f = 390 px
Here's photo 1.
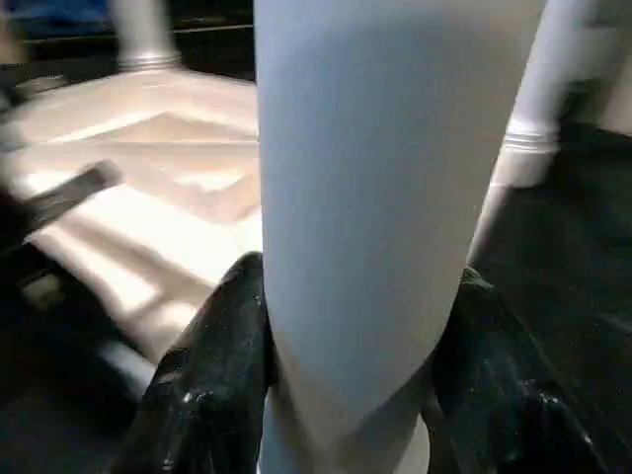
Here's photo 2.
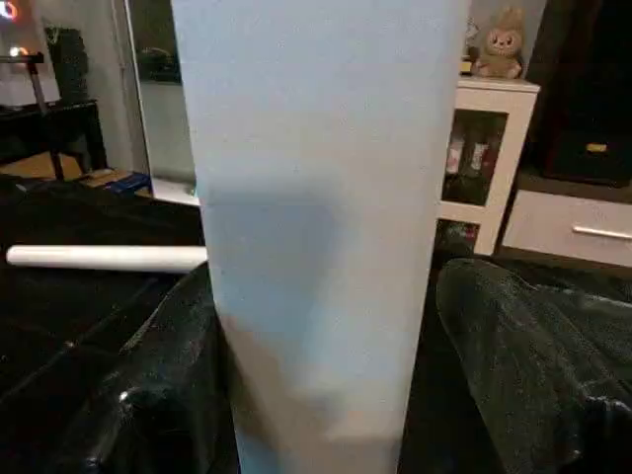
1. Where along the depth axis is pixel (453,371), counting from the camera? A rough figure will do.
35 cm
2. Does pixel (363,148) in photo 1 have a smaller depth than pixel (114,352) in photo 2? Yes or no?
yes
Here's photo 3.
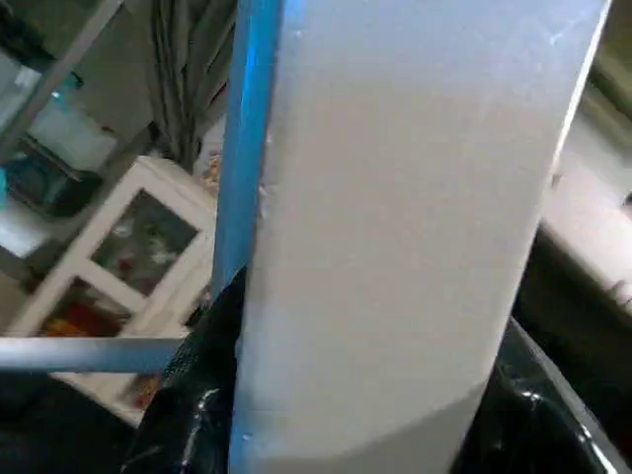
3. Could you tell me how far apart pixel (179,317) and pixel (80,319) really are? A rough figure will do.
32 cm
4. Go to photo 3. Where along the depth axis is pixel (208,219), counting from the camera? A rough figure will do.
124 cm
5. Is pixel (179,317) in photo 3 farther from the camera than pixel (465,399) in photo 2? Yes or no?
yes
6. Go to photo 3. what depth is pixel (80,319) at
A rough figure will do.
129 cm
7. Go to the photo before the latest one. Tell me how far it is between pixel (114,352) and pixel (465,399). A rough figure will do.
31 cm
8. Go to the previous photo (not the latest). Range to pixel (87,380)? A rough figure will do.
32 cm
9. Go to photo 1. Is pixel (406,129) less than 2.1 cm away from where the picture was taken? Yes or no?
no
